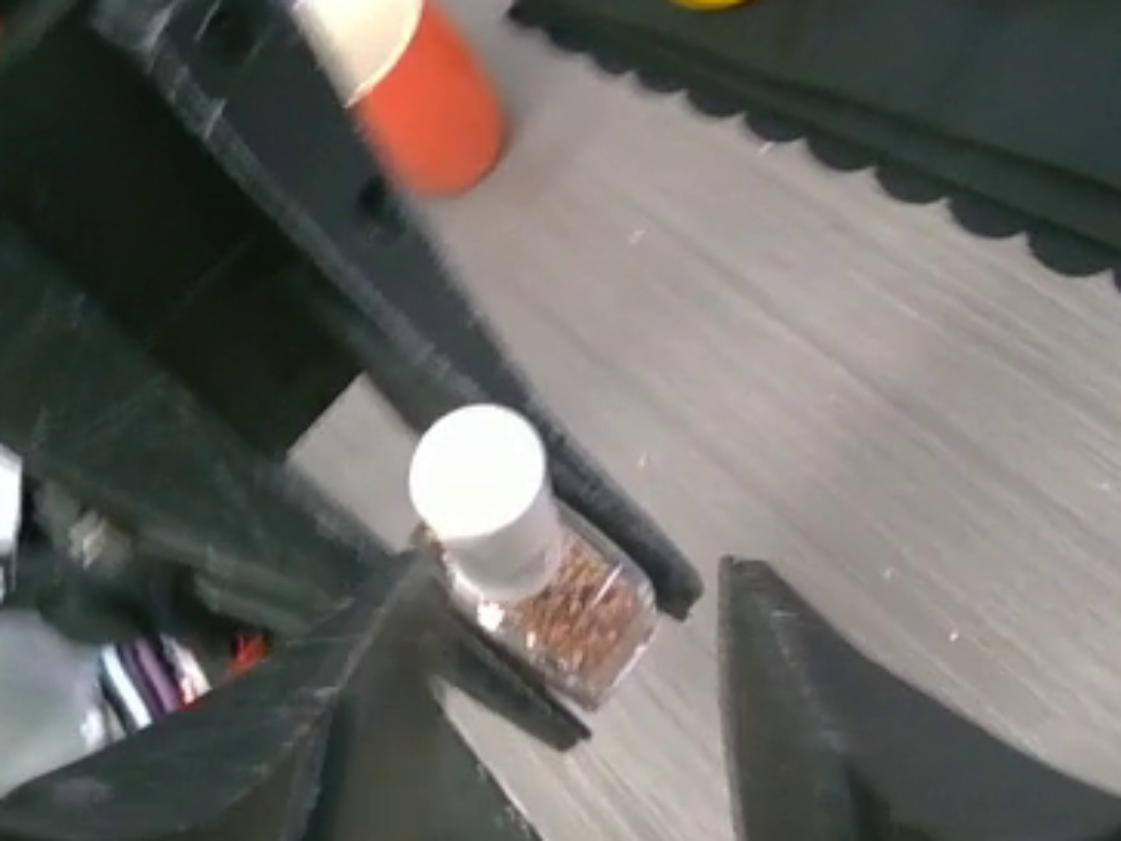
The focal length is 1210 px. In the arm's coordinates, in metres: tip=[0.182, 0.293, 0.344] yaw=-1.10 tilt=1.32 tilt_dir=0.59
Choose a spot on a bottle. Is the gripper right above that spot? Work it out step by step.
Bottle: at (555, 596)
Where the gripper would land: (992, 833)
Gap right in the image ~ -0.014 m
Gap up in the image ~ 0.006 m
Image right, in the arm's axes = (cos(yaw), sin(yaw)) = (cos(-1.10), sin(-1.10)) = (0.454, -0.891)
Image up, in the arm's axes = (-sin(yaw), cos(yaw)) = (0.891, 0.454)
Move = gap right * image right + gap up * image up = -0.014 * (0.454, -0.891) + 0.006 * (0.891, 0.454) = (-0.001, 0.015) m
Target = tip + move = (0.182, 0.293) + (-0.001, 0.015) = (0.181, 0.308) m
Length of the move = sqrt((-0.001)**2 + 0.015**2) = 0.015 m
Lined up (within 0.02 m)? 0.015 < 0.02, so yes
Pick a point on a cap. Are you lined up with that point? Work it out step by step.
Cap: at (481, 494)
Where the gripper would land: (992, 833)
Gap right in the image ~ -0.004 m
Gap up in the image ~ 0.008 m
Image right, in the arm's axes = (cos(yaw), sin(yaw)) = (cos(-1.10), sin(-1.10)) = (0.454, -0.891)
Image up, in the arm's axes = (-sin(yaw), cos(yaw)) = (0.891, 0.454)
Move = gap right * image right + gap up * image up = -0.004 * (0.454, -0.891) + 0.008 * (0.891, 0.454) = (0.005, 0.007) m
Target = tip + move = (0.182, 0.293) + (0.005, 0.007) = (0.187, 0.300) m
Length of the move = sqrt(0.005**2 + 0.007**2) = 0.009 m
Lined up (within 0.02 m)? 0.009 < 0.02, so yes
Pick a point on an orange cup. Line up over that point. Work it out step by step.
Orange cup: at (398, 63)
Where the gripper would land: (992, 833)
Gap right in the image ~ -0.194 m
Gap up in the image ~ 0.320 m
Image right, in the arm's axes = (cos(yaw), sin(yaw)) = (cos(-1.10), sin(-1.10)) = (0.454, -0.891)
Image up, in the arm's axes = (-sin(yaw), cos(yaw)) = (0.891, 0.454)
Move = gap right * image right + gap up * image up = -0.194 * (0.454, -0.891) + 0.320 * (0.891, 0.454) = (0.197, 0.318) m
Target = tip + move = (0.182, 0.293) + (0.197, 0.318) = (0.379, 0.611) m
Length of the move = sqrt(0.197**2 + 0.318**2) = 0.374 m
Lined up before moving (within 0.02 m)? 0.374 >= 0.02, so no
